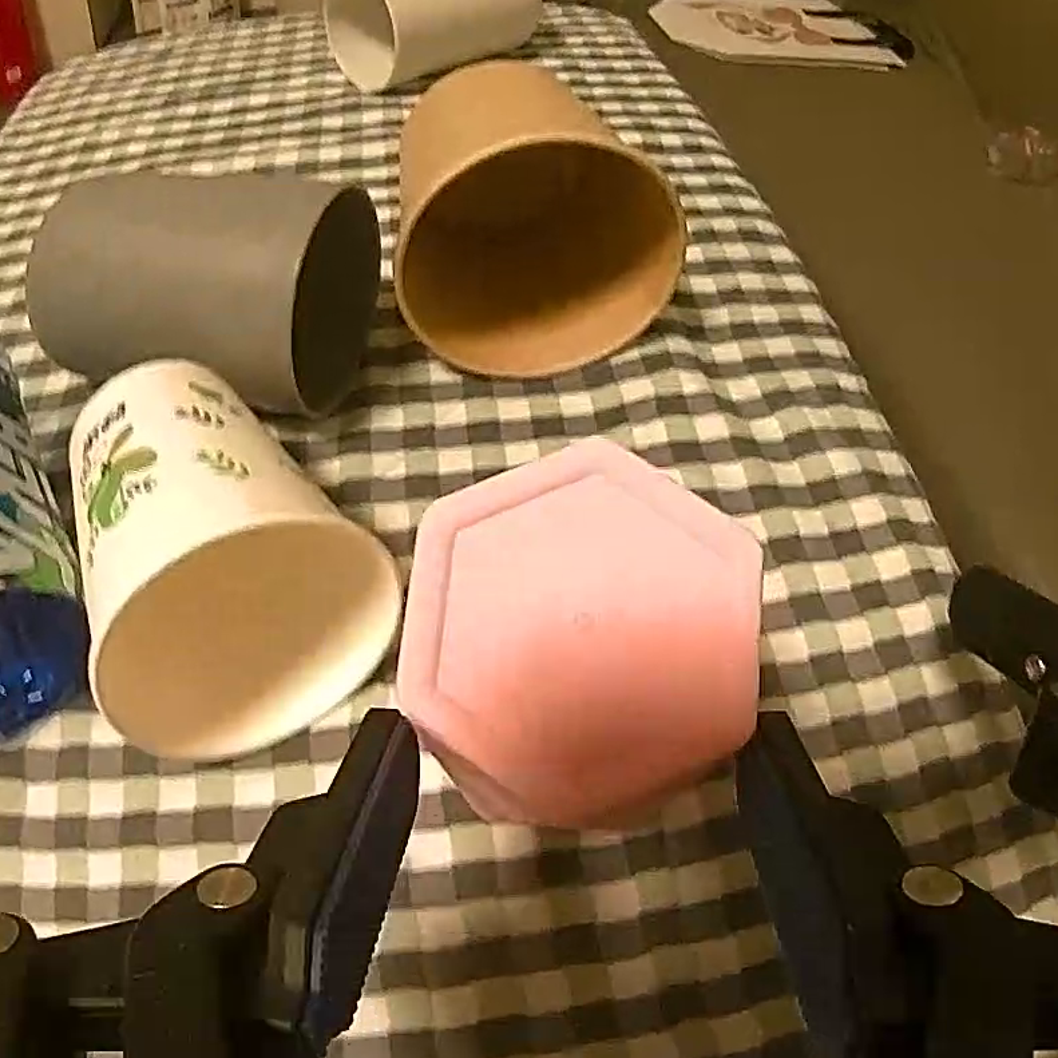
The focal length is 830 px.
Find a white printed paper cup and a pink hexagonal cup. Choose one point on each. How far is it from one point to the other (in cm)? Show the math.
White printed paper cup: at (218, 571), depth ≈ 14.7 cm
Pink hexagonal cup: at (586, 631), depth ≈ 11.0 cm
Gap in the image plane ≈ 7.0 cm
Depth gap = 14.7 − 11.0 = 3.7 cm
Distance = √(gap in the image plane² + depth gap²) = √(7.0² + 3.7²) = 7.9 cm
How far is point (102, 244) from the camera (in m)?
0.20
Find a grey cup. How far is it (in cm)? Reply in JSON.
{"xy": [205, 284], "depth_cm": 19.8}
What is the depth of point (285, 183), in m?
0.21
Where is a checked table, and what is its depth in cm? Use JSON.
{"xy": [553, 973], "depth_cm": 16.3}
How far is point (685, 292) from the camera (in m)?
0.30
